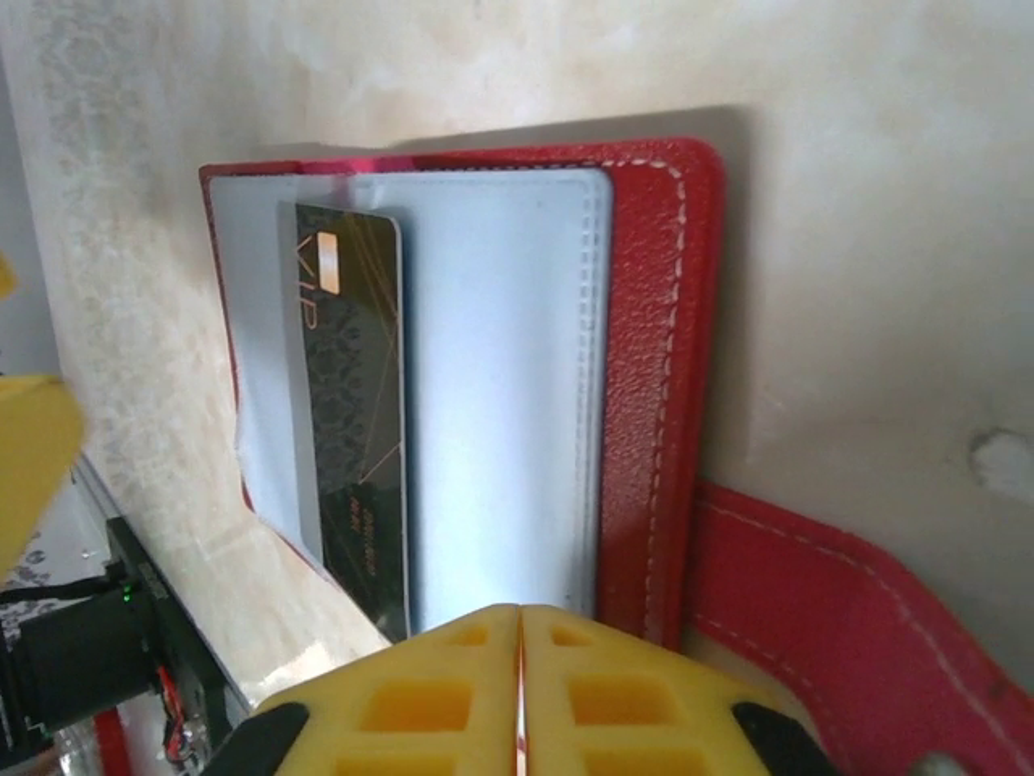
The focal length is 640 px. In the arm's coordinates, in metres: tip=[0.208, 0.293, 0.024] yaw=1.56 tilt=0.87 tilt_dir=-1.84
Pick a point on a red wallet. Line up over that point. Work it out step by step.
Red wallet: at (655, 358)
Where the gripper would land: (589, 598)
Offset right in the picture ≈ 0.015 m
Offset up in the picture ≈ 0.042 m
Picture right, in the arm's axes = (cos(yaw), sin(yaw)) = (cos(1.56), sin(1.56)) = (0.011, 1.000)
Picture up, in the arm's axes = (-sin(yaw), cos(yaw)) = (-1.000, 0.011)
Move = offset right × picture right + offset up × picture up = 0.015 × (0.011, 1.000) + 0.042 × (-1.000, 0.011) = (-0.042, 0.015) m
New position = tip + move = (0.208, 0.293) + (-0.042, 0.015) = (0.166, 0.308) m
Length of the move = √((-0.042)² + 0.015²) = 0.045 m
Lined up to begin with (within 0.02 m)? 0.045 ≥ 0.02, so no
